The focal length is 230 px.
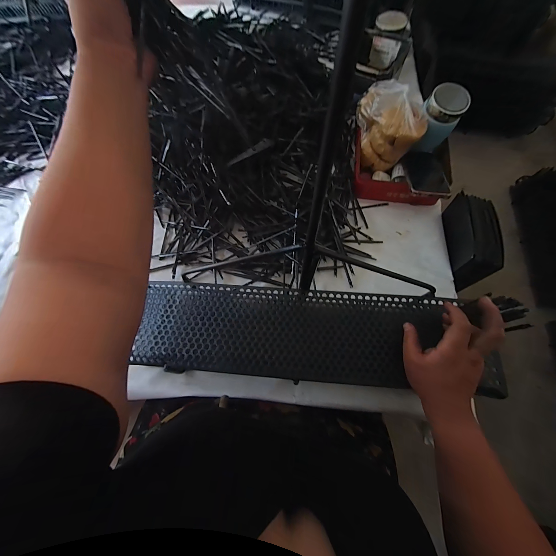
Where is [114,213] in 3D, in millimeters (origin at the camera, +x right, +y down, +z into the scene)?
(-163, -64, 233)

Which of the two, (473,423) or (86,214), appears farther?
(473,423)

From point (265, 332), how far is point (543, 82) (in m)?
1.647

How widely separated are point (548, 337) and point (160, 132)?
1.478m

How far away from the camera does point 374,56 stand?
24.96 inches

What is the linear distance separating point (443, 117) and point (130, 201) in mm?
596

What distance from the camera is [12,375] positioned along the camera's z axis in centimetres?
15.6

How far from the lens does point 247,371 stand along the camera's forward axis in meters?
0.355

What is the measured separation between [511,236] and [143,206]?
1347 millimetres

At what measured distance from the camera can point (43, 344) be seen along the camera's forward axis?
17.6 cm

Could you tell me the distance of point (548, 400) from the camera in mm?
825

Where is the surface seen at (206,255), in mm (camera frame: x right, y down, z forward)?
(-158, -51, 518)

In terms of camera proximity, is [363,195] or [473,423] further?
[363,195]

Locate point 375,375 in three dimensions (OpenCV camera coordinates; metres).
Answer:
(0.145, 0.146, 0.349)

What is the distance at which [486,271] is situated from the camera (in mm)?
428

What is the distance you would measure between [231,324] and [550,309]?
1241 millimetres

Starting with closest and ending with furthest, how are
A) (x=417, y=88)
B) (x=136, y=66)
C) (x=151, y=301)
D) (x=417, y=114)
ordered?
(x=136, y=66) < (x=151, y=301) < (x=417, y=114) < (x=417, y=88)

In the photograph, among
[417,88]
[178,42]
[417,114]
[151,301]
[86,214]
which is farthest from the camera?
[417,88]

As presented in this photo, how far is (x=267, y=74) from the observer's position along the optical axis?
1.776 ft

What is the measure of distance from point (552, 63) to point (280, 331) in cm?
165.5

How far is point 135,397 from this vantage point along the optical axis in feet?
1.309

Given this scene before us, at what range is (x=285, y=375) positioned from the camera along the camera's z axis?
1.165 feet

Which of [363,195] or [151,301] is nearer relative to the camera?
[151,301]
